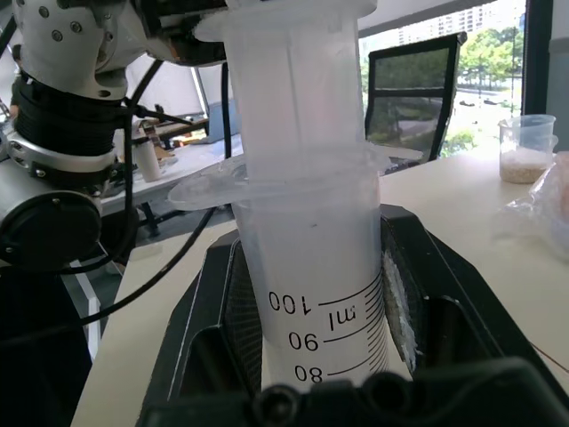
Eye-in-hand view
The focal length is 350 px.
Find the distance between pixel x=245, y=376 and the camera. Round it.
I'd say 7 centimeters.
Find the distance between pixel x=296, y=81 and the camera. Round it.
I'd say 7 centimeters.
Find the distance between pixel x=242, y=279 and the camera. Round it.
I'd say 8 centimeters.
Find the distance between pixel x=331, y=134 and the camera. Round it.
I'd say 7 centimeters.
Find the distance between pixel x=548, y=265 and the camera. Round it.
I'd say 32 centimeters.
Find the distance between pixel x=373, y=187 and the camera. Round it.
I'd say 7 centimeters.
